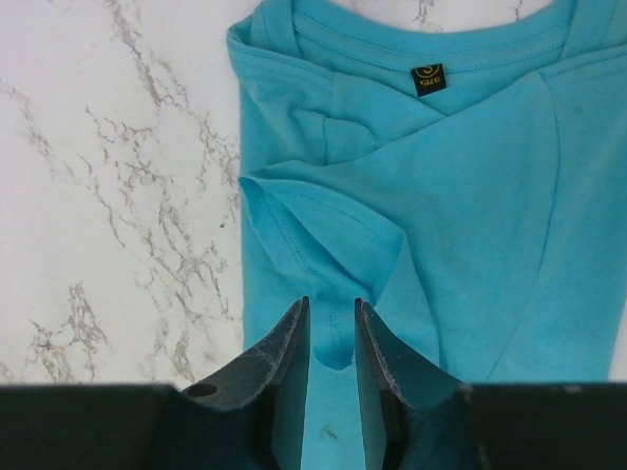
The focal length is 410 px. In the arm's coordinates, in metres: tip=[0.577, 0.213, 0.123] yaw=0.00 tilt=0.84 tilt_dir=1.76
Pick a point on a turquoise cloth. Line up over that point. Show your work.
Turquoise cloth: pixel (477, 206)
Spot straight below the gripper: (363, 283)
Gap right in the image ~ 0.063 m
Gap up in the image ~ 0.044 m
Image right, in the arm's axes = (cos(yaw), sin(yaw)) = (cos(0.00), sin(0.00)) = (1.000, 0.000)
Image up, in the arm's axes = (-sin(yaw), cos(yaw)) = (0.000, 1.000)
Move = gap right * image right + gap up * image up = 0.063 * (1.000, 0.000) + 0.044 * (0.000, 1.000) = (0.063, 0.044) m
Goal = tip + move = (0.577, 0.213) + (0.063, 0.044) = (0.640, 0.257) m
Length of the move = sqrt(0.063**2 + 0.044**2) = 0.077 m
Lined up before moving (within 0.02 m)? 0.077 >= 0.02, so no
